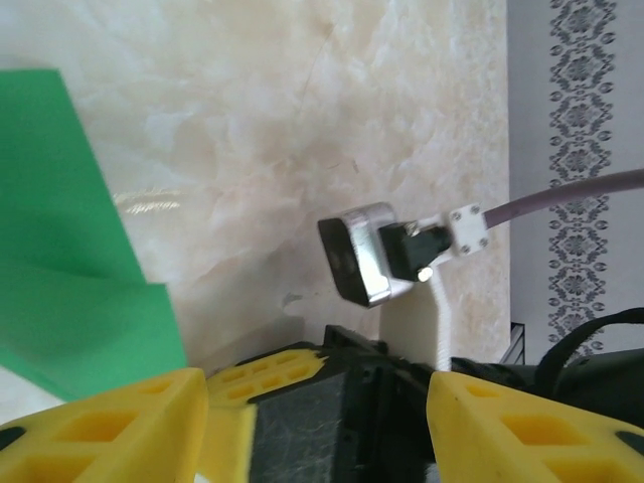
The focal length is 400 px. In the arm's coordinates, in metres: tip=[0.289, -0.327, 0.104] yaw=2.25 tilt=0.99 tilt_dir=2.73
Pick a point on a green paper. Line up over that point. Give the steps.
Green paper: pixel (86, 329)
Spot straight below the gripper: (132, 329)
Offset right in the image ≈ -0.016 m
Offset up in the image ≈ 0.004 m
Image right, in the arm's axes = (cos(yaw), sin(yaw)) = (cos(2.25), sin(2.25)) = (-0.628, 0.778)
Image up, in the arm's axes = (-sin(yaw), cos(yaw)) = (-0.778, -0.628)
Move = offset right · image right + offset up · image up = -0.016 · (-0.628, 0.778) + 0.004 · (-0.778, -0.628) = (0.007, -0.015) m
Target = tip + move = (0.289, -0.327) + (0.007, -0.015) = (0.296, -0.342) m
Length of the move = √(0.007² + (-0.015)²) = 0.017 m
Lined up already (within 0.02 m)? 0.017 < 0.02, so yes
